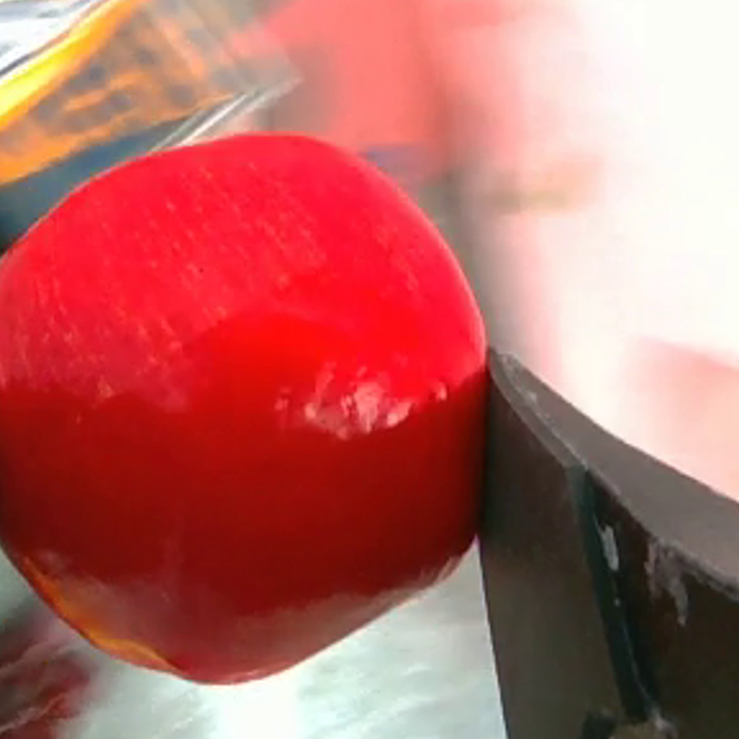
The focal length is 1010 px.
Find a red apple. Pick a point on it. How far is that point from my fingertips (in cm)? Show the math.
Where the fingertips would meet: pixel (236, 379), depth ≈ 14.9 cm
Red apple: pixel (227, 406), depth ≈ 11.4 cm
Forward = object depth − fingertip depth = 11.4 − 14.9 = -3.5 cm
Right of the fingertips ≈ -0.1 cm
Down from the fingertips ≈ -0.1 cm
Total distance = √(forward² + right² + down²) = √((-3.5)² + (-0.1)² + (-0.1)²) = 3.5 cm
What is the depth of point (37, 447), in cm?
12.0
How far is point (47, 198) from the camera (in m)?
0.337
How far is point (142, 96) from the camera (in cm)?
34.3
